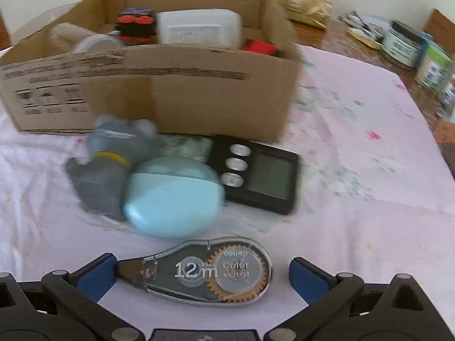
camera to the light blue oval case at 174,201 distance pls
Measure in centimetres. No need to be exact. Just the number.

15

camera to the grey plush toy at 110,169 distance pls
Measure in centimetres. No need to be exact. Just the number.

15

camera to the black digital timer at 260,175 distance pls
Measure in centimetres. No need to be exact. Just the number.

18

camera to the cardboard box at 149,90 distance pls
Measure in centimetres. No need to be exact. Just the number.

17

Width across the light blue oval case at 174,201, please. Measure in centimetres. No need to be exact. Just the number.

6

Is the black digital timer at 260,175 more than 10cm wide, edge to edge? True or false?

False.

